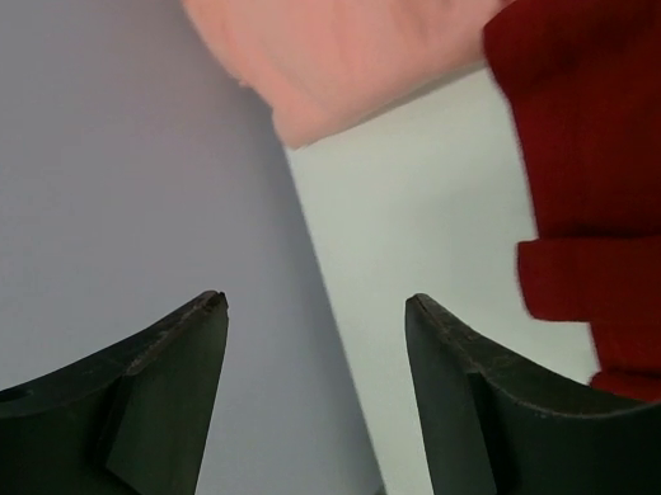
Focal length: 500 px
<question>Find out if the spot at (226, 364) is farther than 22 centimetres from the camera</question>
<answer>Yes</answer>
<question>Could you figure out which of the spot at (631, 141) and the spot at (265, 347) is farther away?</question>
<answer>spot at (265, 347)</answer>
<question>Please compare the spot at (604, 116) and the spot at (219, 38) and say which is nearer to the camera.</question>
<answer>spot at (604, 116)</answer>
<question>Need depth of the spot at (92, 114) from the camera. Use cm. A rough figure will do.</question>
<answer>36</answer>
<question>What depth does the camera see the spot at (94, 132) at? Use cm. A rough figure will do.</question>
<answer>36</answer>
